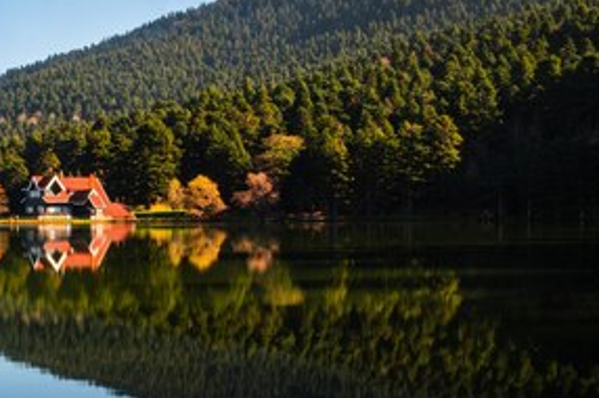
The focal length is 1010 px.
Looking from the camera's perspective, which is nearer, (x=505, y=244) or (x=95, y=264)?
(x=95, y=264)

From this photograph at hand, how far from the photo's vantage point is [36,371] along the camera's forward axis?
2010cm

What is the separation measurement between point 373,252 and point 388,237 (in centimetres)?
1809

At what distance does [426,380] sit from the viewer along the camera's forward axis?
59.0 ft

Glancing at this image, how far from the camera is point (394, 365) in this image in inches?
762

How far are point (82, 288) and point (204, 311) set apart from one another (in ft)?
32.0

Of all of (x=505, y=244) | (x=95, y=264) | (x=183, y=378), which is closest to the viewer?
(x=183, y=378)

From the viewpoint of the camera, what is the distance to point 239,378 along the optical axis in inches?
737

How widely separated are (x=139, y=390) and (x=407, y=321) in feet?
30.0

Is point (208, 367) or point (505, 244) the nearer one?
point (208, 367)

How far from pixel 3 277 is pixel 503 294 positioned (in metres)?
21.5

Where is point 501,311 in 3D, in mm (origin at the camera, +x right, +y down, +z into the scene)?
(5384, 3019, 27178)

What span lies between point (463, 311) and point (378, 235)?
48.4 m

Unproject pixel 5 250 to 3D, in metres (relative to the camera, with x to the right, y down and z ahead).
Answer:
(-19.11, 3.34, 64.10)

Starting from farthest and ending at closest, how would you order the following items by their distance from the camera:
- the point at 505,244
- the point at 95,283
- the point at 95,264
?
the point at 505,244
the point at 95,264
the point at 95,283

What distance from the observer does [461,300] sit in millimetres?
29864

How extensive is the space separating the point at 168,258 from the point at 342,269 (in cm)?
1285

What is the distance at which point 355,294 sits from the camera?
31939 mm

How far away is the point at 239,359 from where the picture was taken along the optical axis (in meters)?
20.6

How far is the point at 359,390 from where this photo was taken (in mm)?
17246

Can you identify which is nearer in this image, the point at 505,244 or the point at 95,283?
the point at 95,283

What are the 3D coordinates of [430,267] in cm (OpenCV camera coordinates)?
(548, 290, 4268)

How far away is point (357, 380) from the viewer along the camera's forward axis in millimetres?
18081
